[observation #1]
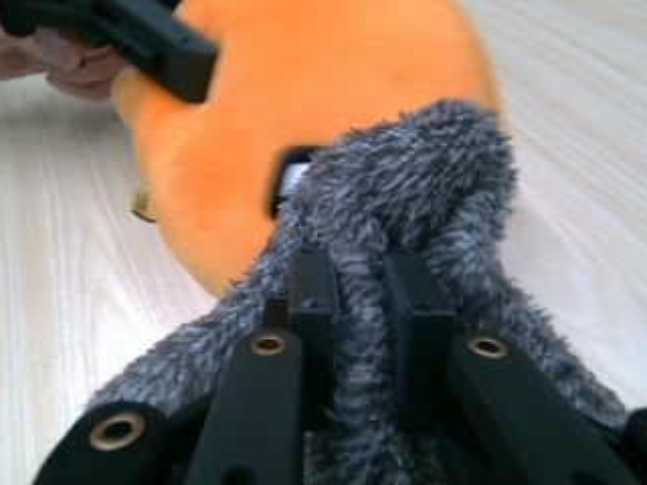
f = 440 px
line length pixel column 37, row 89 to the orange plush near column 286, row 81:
259mm
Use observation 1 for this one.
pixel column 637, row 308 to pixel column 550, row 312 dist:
31mm
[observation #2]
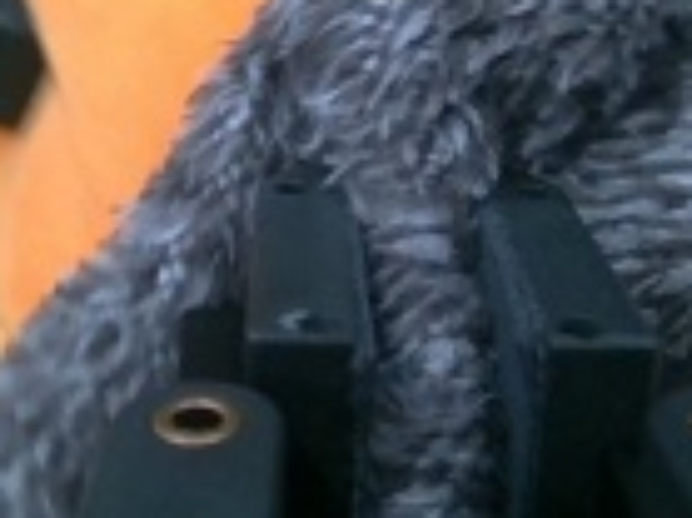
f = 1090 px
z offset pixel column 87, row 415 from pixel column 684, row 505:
21mm
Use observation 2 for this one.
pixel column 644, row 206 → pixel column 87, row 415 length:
47mm
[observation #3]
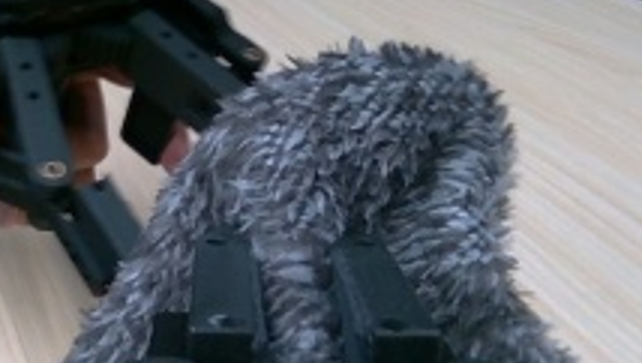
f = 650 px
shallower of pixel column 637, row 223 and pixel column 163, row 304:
pixel column 163, row 304
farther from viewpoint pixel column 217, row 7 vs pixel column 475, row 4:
pixel column 475, row 4
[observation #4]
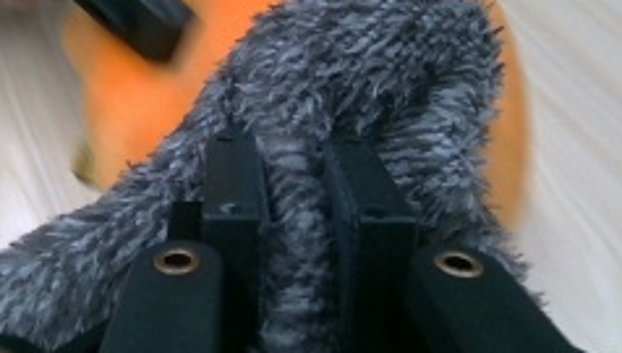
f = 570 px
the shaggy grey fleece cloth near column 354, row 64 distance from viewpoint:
90mm
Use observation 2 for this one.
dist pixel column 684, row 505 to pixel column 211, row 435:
28mm
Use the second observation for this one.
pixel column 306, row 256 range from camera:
78mm
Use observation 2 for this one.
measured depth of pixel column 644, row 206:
89mm
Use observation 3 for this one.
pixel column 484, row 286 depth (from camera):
94mm
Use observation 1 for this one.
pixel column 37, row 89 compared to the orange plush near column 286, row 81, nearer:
the orange plush near column 286, row 81
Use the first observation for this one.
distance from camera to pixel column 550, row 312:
169mm
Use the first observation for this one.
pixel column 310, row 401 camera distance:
74mm
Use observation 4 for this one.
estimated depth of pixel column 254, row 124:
91mm
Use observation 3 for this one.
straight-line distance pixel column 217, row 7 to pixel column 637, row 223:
235mm
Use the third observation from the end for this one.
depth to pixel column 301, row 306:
72mm
